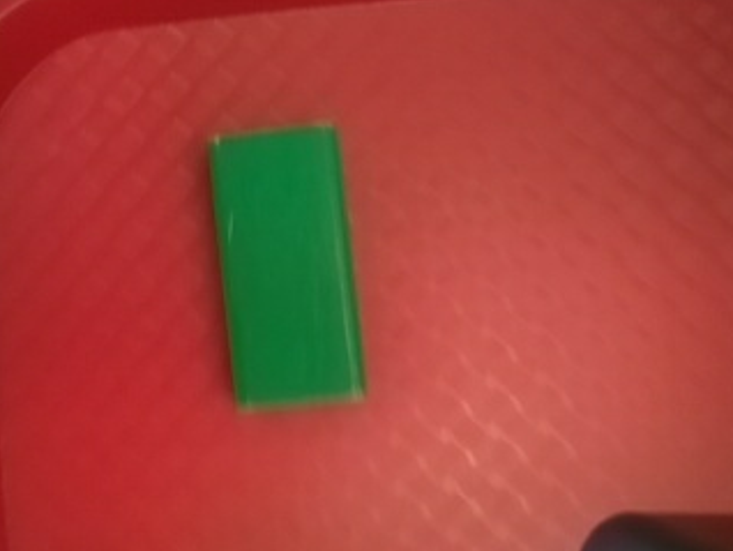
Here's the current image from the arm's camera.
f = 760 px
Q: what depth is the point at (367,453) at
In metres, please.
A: It's roughly 0.196 metres from the lens.
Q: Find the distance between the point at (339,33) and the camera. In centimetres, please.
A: It's roughly 20.3 centimetres from the lens.
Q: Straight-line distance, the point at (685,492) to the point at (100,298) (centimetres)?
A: It's about 16.1 centimetres.
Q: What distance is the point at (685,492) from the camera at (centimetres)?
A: The camera is 20.8 centimetres from the point at (685,492).
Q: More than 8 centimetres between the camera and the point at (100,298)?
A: Yes.
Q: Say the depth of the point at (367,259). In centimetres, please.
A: Somewhere near 19.9 centimetres.
